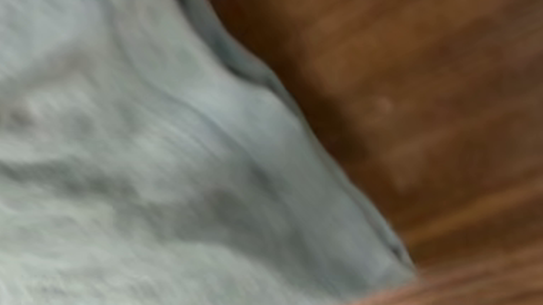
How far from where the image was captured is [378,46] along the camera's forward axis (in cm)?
8.9

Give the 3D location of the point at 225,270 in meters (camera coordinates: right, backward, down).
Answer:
(-0.012, -0.117, 0.030)

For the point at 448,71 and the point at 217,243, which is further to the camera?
the point at 217,243

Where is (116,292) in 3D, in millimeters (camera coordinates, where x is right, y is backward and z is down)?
(-45, -129, 41)

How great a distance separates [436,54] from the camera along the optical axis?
8.8cm

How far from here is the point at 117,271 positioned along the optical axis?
12.6 centimetres

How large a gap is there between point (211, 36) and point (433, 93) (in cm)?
4.4

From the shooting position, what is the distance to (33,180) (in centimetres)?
11.9

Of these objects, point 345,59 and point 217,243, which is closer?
point 345,59

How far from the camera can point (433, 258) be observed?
10.5 cm

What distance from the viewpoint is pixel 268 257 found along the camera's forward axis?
113 mm

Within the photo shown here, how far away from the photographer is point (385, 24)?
88 mm

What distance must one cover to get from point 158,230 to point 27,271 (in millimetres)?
53

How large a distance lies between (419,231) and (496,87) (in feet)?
0.107

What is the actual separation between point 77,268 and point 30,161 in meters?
0.035

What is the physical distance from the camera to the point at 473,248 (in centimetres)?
10.2

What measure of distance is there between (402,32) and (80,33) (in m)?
0.067

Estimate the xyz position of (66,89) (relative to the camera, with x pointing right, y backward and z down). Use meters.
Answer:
(-0.049, -0.106, -0.015)

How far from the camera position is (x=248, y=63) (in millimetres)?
95

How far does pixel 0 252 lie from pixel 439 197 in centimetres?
12.6

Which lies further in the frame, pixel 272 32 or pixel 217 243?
pixel 217 243
